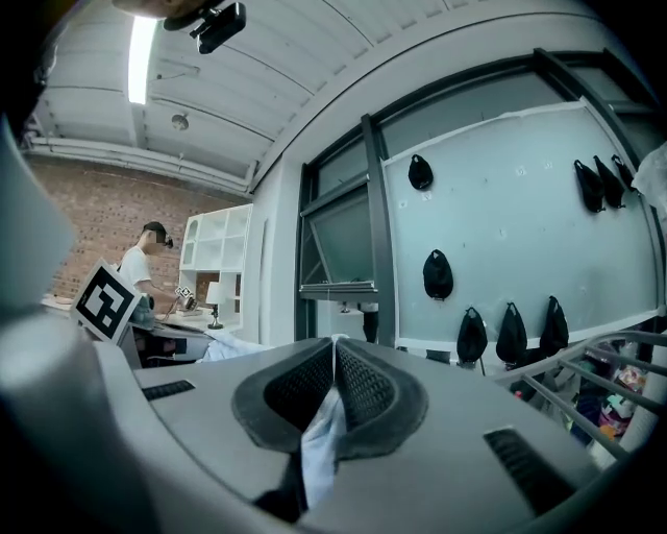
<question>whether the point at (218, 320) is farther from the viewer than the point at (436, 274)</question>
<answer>Yes</answer>
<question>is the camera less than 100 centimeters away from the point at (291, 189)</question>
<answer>No</answer>
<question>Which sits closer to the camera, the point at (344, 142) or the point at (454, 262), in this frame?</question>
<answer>point at (454, 262)</answer>
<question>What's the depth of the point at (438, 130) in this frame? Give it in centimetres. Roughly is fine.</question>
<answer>83</answer>
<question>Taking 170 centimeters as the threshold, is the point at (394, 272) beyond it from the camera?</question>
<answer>No</answer>
